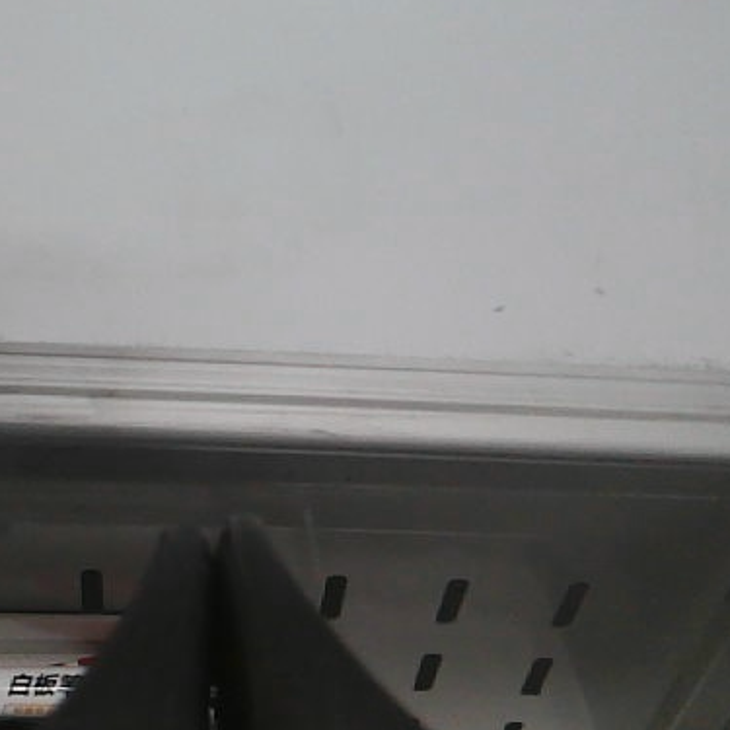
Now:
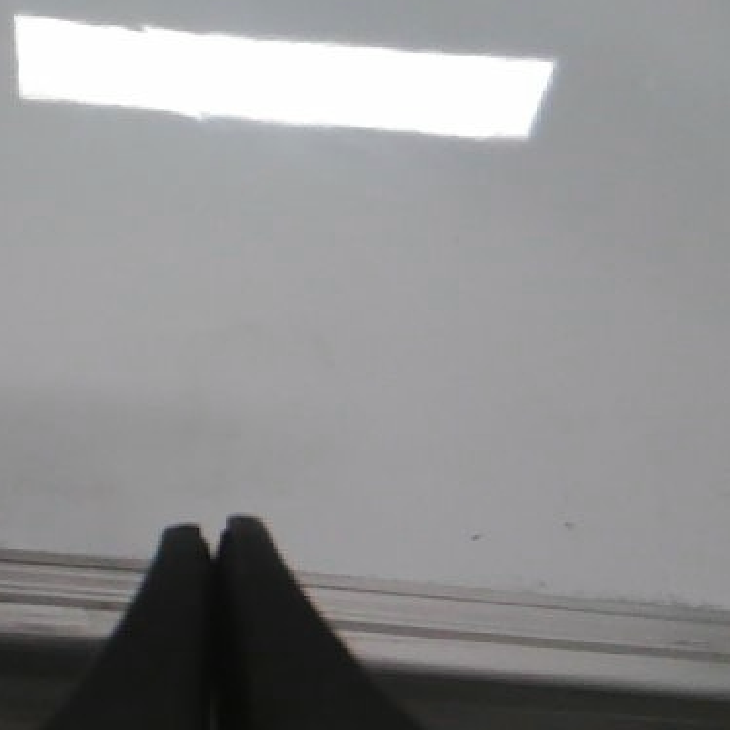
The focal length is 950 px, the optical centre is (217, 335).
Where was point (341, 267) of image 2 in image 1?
[350, 24]
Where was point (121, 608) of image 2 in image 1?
[127, 395]
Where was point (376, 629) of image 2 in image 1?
[393, 406]
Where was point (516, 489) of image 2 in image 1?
[542, 258]
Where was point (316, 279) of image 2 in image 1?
[322, 39]
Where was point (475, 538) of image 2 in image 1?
[498, 310]
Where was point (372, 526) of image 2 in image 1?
[388, 303]
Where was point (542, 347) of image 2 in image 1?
[572, 104]
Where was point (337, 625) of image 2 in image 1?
[353, 404]
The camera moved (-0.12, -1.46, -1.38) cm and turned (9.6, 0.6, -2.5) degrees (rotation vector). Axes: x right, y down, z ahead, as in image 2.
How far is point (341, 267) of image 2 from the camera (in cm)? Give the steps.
Same point in image 1: (350, 24)
Lens distortion: small
Corrected for the turn = (350, 24) rotated by (-9.6, -0.6, 2.5) degrees = (344, 198)
Shift in y = 198 - 267 = -69 px
Pixels from centre = 198 - 335 = -137 px
Depth = (focal length × move down - pixels from centre × move ahead) / shift = (950 × (-1.46) - (-137) × (-1.38)) / (-69) = (-1387 - 189.06) / (-69) = -1576.06 / (-69) = 22.8 cm
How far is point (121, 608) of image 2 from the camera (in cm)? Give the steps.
Same point in image 1: (127, 395)
Lens distortion: small
Corrected for the turn = (127, 395) rotated by (-9.6, -0.6, 2.5) degrees = (108, 554)
Shift in y = 554 - 608 = -54 px
Pixels from centre = 554 - 335 = 219 px
Depth = (focal length × move down - pixels from centre × move ahead) / shift = (950 × (-1.46) - 219 × (-1.38)) / (-54) = (-1387 - (-302.22)) / (-54) = -1084.78 / (-54) = 20.1 cm
